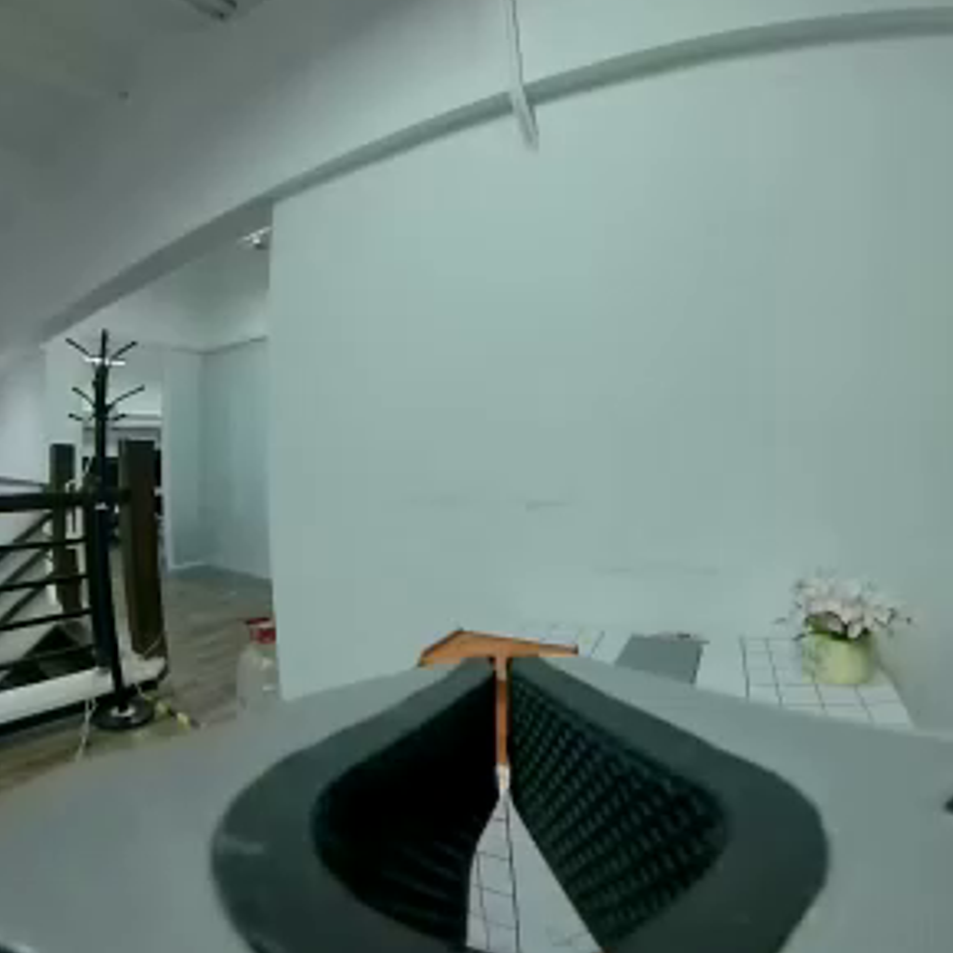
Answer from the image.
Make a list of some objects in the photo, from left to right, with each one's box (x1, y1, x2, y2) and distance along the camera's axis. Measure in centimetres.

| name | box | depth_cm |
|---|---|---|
| black coat rack | [66, 332, 158, 730] | 180.9 |
| flower pot | [802, 631, 874, 687] | 69.3 |

